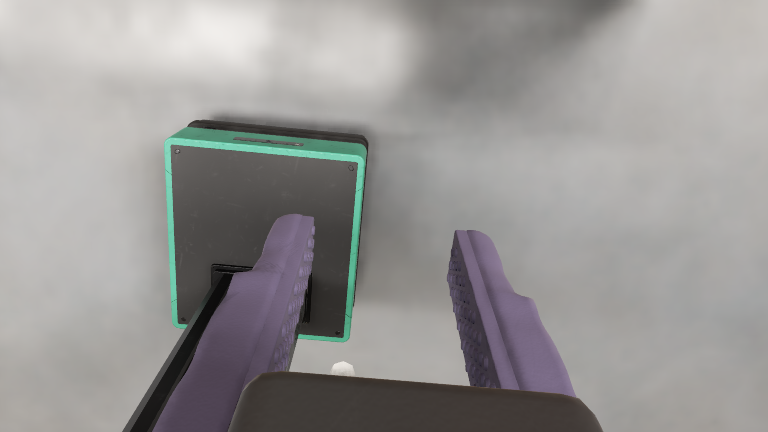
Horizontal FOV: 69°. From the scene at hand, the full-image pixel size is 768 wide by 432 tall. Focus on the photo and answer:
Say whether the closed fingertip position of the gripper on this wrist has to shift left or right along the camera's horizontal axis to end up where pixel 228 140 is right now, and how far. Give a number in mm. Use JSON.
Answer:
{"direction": "left", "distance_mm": 307}

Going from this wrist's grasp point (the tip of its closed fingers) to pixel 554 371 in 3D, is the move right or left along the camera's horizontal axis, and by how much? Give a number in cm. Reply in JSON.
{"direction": "right", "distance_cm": 3.3}

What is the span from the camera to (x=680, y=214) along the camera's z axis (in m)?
1.396

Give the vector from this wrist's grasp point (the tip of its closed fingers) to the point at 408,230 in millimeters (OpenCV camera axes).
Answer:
(63, 27, 1249)

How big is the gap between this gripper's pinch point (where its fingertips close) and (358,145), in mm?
1017

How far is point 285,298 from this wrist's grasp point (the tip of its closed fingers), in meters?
0.053

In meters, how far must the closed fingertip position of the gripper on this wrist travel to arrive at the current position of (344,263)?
1.022

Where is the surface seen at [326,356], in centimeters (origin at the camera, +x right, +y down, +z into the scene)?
(-16.0, 39.1, 155.6)

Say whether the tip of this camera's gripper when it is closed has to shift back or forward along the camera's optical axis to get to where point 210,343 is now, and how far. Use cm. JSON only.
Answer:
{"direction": "back", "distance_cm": 6.6}

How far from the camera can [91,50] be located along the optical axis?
1.263 metres

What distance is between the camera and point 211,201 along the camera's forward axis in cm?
113.4

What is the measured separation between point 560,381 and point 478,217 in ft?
4.319

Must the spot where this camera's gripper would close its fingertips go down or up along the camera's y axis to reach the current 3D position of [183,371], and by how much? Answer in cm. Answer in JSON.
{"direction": "down", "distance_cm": 23.0}

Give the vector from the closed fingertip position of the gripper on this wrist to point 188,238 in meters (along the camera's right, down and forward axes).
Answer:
(-0.406, 0.037, 0.996)

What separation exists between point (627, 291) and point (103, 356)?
4.727 feet

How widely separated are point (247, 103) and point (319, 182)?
0.329 metres

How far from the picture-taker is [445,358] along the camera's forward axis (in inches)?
61.26

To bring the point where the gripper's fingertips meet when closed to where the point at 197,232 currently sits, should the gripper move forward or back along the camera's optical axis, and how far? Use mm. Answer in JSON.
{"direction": "forward", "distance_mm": 991}

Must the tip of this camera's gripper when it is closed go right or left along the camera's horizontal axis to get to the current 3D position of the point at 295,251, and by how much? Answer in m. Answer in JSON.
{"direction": "left", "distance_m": 0.022}

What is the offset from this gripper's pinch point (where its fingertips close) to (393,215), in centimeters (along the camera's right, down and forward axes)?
(2.4, -1.1, 123.4)
